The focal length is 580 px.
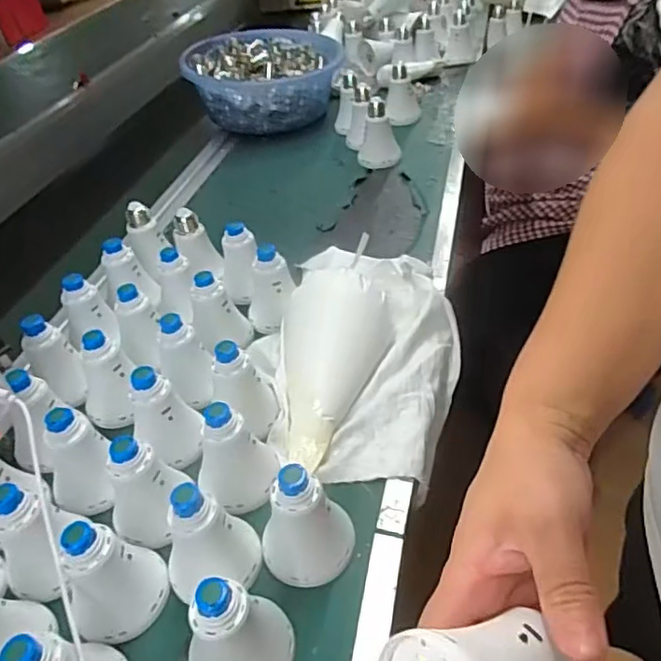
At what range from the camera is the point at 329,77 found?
39.62 inches

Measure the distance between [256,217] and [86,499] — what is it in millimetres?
450

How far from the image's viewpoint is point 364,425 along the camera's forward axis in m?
0.49

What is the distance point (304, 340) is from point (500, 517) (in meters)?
0.31

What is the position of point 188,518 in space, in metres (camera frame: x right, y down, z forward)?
(-0.089, 0.118, 0.366)

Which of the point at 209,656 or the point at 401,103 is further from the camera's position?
the point at 401,103

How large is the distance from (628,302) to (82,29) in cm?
201.5

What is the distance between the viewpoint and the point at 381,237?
719 mm

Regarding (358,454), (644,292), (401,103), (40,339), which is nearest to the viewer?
(644,292)

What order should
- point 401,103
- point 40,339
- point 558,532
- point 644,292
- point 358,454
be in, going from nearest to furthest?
point 558,532 < point 644,292 < point 358,454 < point 40,339 < point 401,103

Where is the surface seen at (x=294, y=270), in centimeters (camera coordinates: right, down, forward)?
(-4.2, -7.0, 68.3)

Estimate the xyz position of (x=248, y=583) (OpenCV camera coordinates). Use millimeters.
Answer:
(-56, 173, 400)

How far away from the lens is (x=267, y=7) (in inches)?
64.38

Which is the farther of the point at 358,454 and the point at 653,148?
the point at 358,454

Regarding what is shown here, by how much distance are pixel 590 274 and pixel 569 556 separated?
0.485 feet

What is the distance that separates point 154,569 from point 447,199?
1.855 feet

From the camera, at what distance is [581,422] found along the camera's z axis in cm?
28.6

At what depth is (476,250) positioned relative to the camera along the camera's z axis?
1014mm

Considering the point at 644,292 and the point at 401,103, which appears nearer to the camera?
the point at 644,292

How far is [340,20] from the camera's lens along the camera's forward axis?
1.19m

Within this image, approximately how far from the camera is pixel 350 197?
31.90 inches

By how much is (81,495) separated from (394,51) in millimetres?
994

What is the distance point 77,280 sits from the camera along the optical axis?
22.76 inches
